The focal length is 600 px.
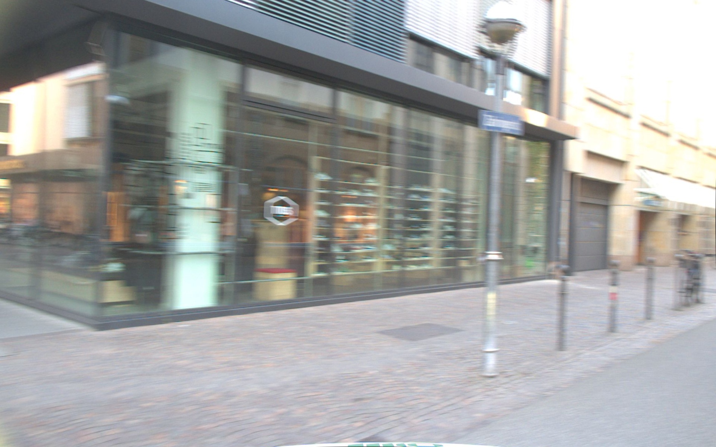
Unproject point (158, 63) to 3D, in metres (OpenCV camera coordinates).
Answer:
(-3.25, -2.37, 9.55)

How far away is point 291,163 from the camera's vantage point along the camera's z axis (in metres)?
18.9

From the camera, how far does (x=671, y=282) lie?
1734cm

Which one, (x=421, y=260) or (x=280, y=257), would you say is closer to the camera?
(x=280, y=257)

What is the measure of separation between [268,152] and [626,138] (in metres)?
13.1

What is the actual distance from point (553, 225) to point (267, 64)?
10744 mm

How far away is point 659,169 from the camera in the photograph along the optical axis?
2511 centimetres

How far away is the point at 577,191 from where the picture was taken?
1899cm

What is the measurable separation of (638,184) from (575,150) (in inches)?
241

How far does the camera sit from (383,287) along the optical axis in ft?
38.0

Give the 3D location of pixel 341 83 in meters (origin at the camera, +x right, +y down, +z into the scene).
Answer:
(-0.40, -2.29, 10.58)

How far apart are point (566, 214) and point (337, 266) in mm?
9817

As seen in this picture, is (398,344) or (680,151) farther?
(680,151)

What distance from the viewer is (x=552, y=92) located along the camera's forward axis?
1662cm

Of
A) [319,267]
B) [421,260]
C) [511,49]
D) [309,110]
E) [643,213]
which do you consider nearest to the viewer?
[511,49]

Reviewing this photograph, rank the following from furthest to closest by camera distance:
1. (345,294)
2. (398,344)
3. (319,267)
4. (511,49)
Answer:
1. (319,267)
2. (345,294)
3. (398,344)
4. (511,49)

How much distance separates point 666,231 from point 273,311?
22.6m

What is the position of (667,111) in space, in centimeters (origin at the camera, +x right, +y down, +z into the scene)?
(1311, -446, 2601)

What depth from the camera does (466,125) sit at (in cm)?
1439

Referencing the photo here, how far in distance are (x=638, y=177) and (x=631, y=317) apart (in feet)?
46.3

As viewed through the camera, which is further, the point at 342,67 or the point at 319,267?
the point at 319,267

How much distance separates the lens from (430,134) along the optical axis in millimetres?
12480

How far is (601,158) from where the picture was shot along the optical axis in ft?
67.6
